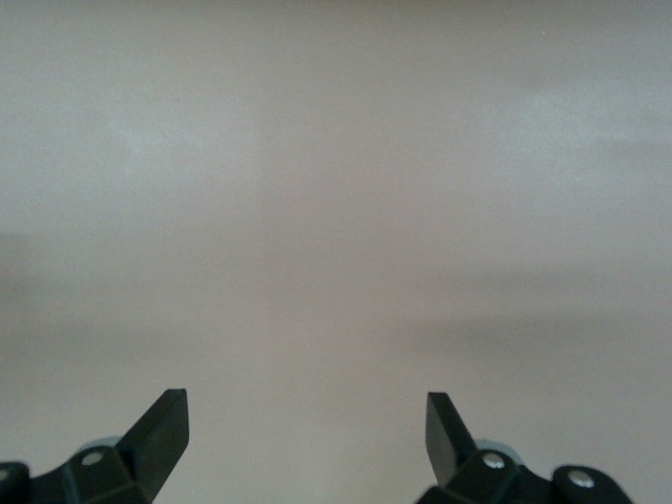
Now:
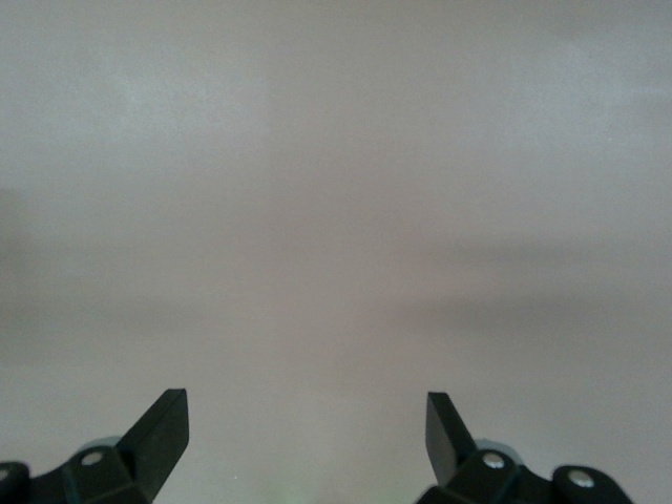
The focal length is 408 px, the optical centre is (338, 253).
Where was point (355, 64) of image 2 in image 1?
[341, 116]
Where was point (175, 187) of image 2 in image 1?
[174, 230]
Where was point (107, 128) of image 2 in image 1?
[111, 177]
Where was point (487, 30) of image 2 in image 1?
[460, 84]
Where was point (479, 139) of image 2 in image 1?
[457, 181]
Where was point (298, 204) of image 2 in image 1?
[290, 244]
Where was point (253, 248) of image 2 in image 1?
[248, 286]
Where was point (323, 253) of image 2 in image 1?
[315, 290]
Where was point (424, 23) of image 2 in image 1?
[403, 79]
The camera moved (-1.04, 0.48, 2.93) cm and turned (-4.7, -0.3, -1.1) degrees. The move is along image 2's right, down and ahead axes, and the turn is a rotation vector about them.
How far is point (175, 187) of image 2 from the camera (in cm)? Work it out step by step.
Same point in image 1: (174, 230)
Lens distortion: small
With the camera's turn undone = (174, 230) rotated by (4.7, 0.3, 1.1) degrees = (176, 193)
Parallax in y = 193 - 187 = 6 px, too small to triangulate
Depth ≈ 51.7 cm
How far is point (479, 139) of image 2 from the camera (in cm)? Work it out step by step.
Same point in image 1: (457, 181)
Lens distortion: small
With the camera's turn undone = (457, 181) rotated by (4.7, 0.3, 1.1) degrees = (463, 148)
Parallax in x = 463 - 479 = -16 px
Pixels from centre = 463 - 338 = 125 px
Depth = (focal length × move right - pixels from centre × move ahead) / parallax = (408 × (-1.04) - 125 × 2.93) / (-16) = (-424.32 - 366.25) / (-16) = -790.57 / (-16) = 49.4 cm
